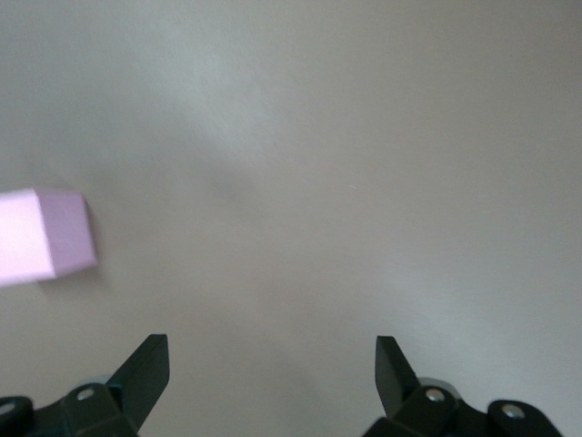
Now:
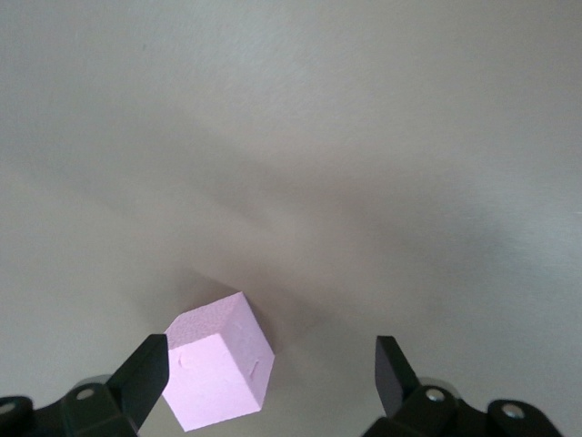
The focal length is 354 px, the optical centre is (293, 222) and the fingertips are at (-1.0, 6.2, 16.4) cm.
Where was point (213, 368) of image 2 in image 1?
[21, 224]
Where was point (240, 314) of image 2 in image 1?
[69, 202]
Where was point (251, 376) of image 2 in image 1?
[58, 251]
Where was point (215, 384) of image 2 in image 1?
[18, 236]
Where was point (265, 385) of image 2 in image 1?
[69, 266]
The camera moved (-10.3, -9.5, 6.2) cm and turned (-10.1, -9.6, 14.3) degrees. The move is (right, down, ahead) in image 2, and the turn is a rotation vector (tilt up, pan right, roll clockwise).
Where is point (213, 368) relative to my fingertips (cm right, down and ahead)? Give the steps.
Match in image 1: (21, 224)
Lens distortion: small
Corrected for the turn = (21, 224) rotated by (10.1, 9.6, -14.3) degrees = (106, 218)
Disparity in y = 218 - 368 = -150 px
Pixels from centre = 218 - 222 = -4 px
Depth = (focal length * move down - pixels from centre * move ahead) / disparity = (354 * (-9.5) - (-4) * 6.2) / (-150) = (-3363 - (-24.8)) / (-150) = -3338.2 / (-150) = 22.3 cm
Right of the camera = (x - centre x) * depth / focal length = (213 - 293) * 22.3 / 354 = -5.0 cm
Down from the camera = (y - centre y) * depth / focal length = (368 - 222) * 22.3 / 354 = 9.2 cm
From the fingertips = (right, down, depth) - fingertips = (-5.0, 9.2, 22.3) - (-1.0, 6.2, 16.4) = (-4.0, 3.0, 5.9) cm
Between the fingers? no
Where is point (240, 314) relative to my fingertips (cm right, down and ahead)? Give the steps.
Match in image 1: (69, 202)
Lens distortion: small
Corrected for the turn = (69, 202) rotated by (10.1, 9.6, -14.3) degrees = (137, 189)
Disparity in y = 189 - 314 = -125 px
Pixels from centre = 189 - 222 = -33 px
Depth = (focal length * move down - pixels from centre * move ahead) / disparity = (354 * (-9.5) - (-33) * 6.2) / (-125) = (-3363 - (-204.6)) / (-125) = -3158.4 / (-125) = 25.3 cm
Right of the camera = (x - centre x) * depth / focal length = (240 - 293) * 25.3 / 354 = -3.8 cm
Down from the camera = (y - centre y) * depth / focal length = (314 - 222) * 25.3 / 354 = 6.6 cm
From the fingertips = (right, down, depth) - fingertips = (-3.8, 6.6, 25.3) - (-1.0, 6.2, 16.4) = (-2.8, 0.4, 8.9) cm
Between the fingers? no
